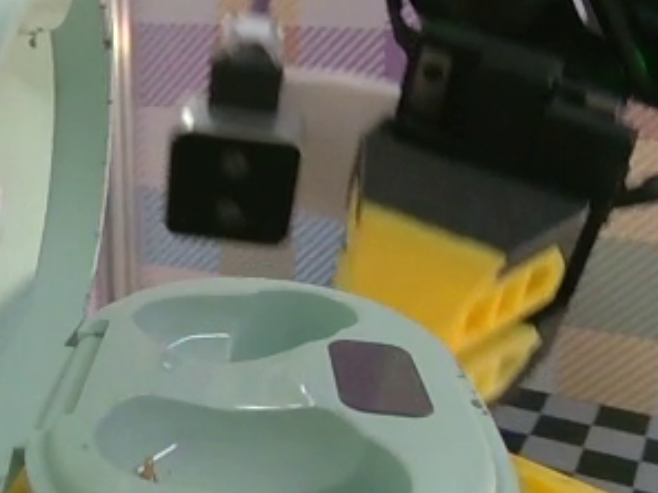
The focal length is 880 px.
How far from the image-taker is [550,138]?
9.00 inches

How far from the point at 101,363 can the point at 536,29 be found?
0.259 m

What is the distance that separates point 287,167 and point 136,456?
0.202m

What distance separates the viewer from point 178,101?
894 millimetres

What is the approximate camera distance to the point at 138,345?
0.081 meters

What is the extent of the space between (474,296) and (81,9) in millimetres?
128

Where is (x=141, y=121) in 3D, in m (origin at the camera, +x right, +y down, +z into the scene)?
(-0.201, -0.134, 0.917)

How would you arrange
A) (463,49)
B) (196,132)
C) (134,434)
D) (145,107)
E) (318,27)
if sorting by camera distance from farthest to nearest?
(145,107) > (318,27) > (196,132) > (463,49) > (134,434)

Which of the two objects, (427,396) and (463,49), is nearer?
(427,396)

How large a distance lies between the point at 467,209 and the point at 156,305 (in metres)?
0.123

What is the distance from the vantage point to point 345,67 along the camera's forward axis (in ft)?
2.707

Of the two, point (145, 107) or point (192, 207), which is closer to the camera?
point (192, 207)

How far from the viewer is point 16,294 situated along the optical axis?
8.4 cm

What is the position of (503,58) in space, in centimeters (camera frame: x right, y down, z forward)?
(4.7, -5.0, 23.4)

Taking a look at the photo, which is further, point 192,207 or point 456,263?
point 192,207

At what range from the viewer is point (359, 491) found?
0.222 ft

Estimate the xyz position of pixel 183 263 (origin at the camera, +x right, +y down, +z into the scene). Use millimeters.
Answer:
(-159, 18, 947)

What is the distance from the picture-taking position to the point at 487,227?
19.8 centimetres

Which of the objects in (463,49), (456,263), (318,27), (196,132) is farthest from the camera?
(318,27)

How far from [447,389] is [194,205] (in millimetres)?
203

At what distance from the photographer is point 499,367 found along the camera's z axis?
0.227 m

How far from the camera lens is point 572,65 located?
1.004ft
